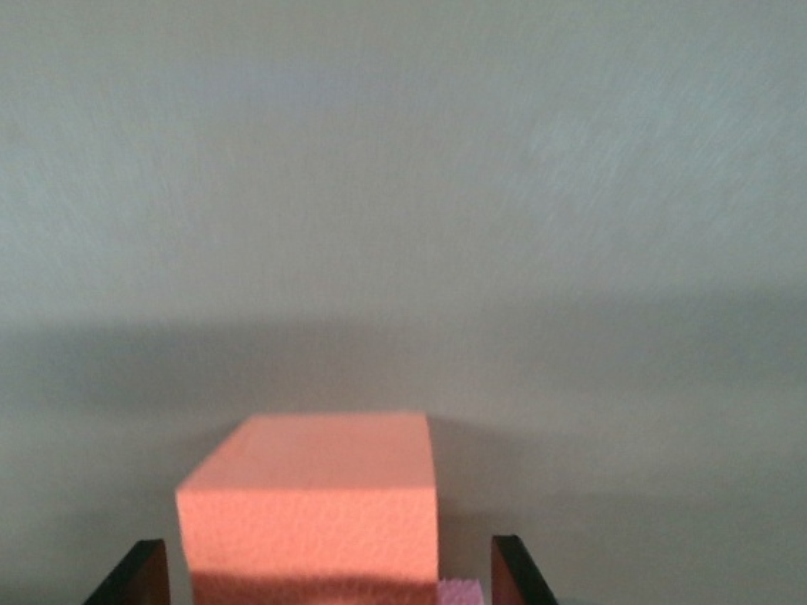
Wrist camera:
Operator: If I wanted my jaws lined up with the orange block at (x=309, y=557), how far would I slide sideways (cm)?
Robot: 0.3 cm to the left
